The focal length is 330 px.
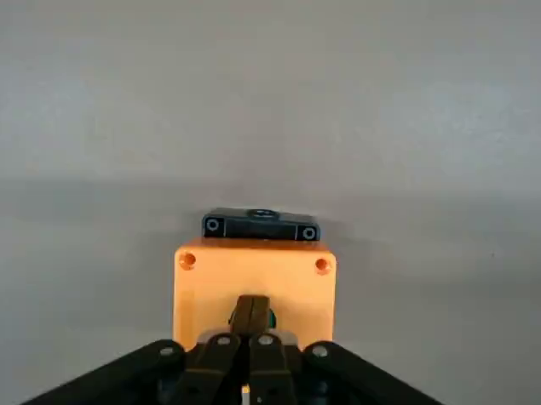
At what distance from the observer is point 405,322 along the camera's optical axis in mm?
230

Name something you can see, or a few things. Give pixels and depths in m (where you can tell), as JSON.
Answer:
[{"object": "flat black block", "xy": [260, 225], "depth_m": 0.193}, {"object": "green button", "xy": [272, 318]}]

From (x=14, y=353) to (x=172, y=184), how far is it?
172mm

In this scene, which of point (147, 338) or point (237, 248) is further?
point (147, 338)

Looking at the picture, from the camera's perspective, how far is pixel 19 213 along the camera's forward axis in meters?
0.227

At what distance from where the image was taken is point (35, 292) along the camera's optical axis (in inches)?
9.16

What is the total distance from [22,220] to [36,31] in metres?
0.125

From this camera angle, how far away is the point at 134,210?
225 mm

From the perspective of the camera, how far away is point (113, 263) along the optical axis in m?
0.229

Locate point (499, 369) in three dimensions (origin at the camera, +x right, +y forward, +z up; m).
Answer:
(0.165, 0.233, -0.121)

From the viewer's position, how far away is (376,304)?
0.751 feet

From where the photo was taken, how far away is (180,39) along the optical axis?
0.212 m

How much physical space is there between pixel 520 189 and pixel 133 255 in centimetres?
26.6

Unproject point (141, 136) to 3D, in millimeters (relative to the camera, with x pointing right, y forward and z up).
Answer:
(-85, 219, 44)

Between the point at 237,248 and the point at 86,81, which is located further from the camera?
the point at 86,81

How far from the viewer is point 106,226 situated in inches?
8.91

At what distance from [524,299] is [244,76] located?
0.805 feet

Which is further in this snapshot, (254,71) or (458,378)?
(458,378)
